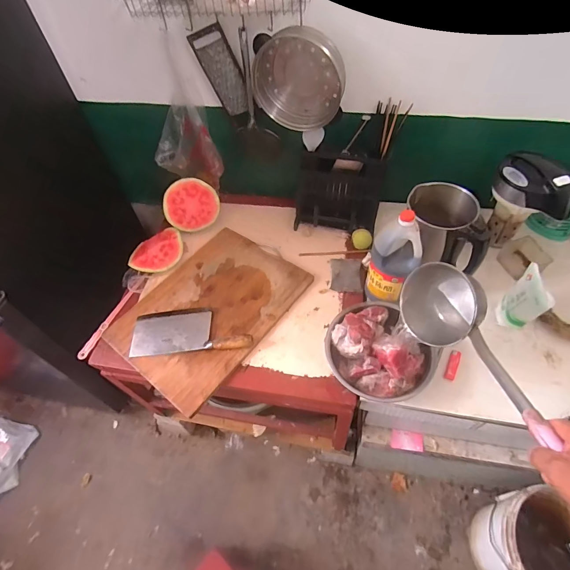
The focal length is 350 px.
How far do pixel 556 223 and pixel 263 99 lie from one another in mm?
904

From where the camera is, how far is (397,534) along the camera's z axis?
124.7cm

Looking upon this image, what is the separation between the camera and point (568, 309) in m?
0.952

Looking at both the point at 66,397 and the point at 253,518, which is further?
the point at 66,397

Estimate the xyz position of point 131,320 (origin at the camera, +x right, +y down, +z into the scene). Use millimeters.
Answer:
(-437, 101, 1001)

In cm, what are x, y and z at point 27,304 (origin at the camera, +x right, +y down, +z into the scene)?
(-108.6, 8.3, 148.0)

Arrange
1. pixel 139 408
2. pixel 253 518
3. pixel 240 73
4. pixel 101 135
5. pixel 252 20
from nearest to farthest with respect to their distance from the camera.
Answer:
pixel 252 20 < pixel 240 73 < pixel 101 135 < pixel 253 518 < pixel 139 408

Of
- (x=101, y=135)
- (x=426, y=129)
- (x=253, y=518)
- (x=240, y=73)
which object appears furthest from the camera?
(x=253, y=518)

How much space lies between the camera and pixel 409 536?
1240mm

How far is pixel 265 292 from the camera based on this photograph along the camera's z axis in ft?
3.314

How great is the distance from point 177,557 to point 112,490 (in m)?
0.374

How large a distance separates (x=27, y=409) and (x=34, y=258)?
2.297ft

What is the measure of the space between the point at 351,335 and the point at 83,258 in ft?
4.247

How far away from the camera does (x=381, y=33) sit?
0.836 m

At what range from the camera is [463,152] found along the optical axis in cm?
104.1

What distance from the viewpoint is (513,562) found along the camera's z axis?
35.41 inches

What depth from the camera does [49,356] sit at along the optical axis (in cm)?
155.4

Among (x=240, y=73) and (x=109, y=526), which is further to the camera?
(x=109, y=526)

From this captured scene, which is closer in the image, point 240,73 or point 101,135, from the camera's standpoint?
point 240,73

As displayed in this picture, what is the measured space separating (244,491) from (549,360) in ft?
3.685

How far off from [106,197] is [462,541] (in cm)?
183.6

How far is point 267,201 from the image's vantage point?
128.9 cm

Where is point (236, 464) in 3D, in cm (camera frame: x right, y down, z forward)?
(-19.4, 72.0, 141.3)
